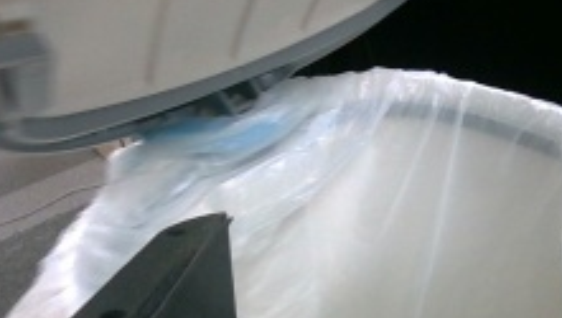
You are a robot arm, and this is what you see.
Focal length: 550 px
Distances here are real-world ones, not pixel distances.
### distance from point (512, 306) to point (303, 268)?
4.0 inches

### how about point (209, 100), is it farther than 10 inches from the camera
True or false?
false

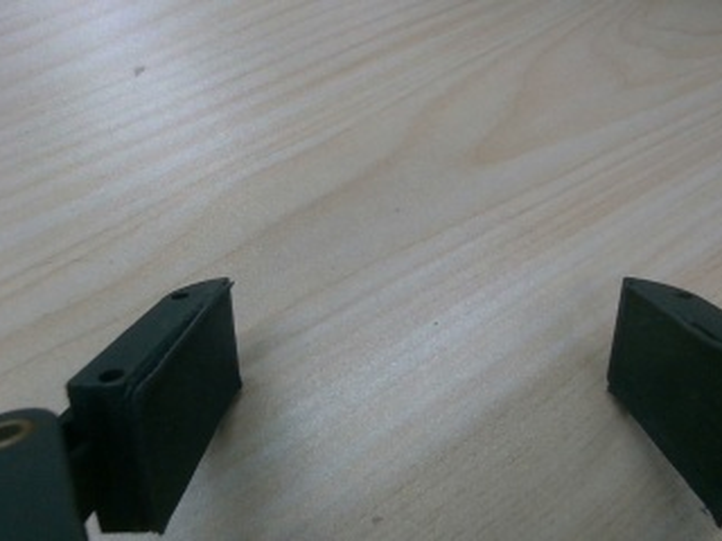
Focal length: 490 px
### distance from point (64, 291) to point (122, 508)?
2.8 inches

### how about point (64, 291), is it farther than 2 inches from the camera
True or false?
true

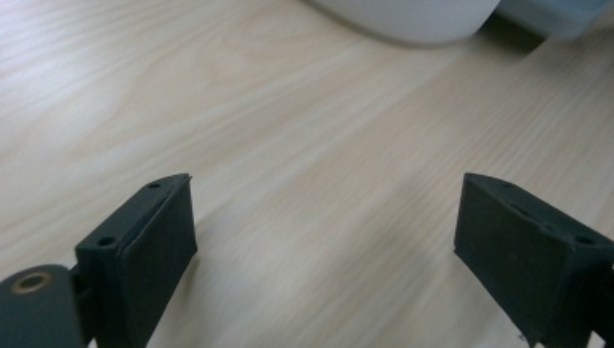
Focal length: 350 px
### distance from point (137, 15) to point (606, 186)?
8.5 inches

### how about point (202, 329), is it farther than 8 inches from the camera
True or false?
false

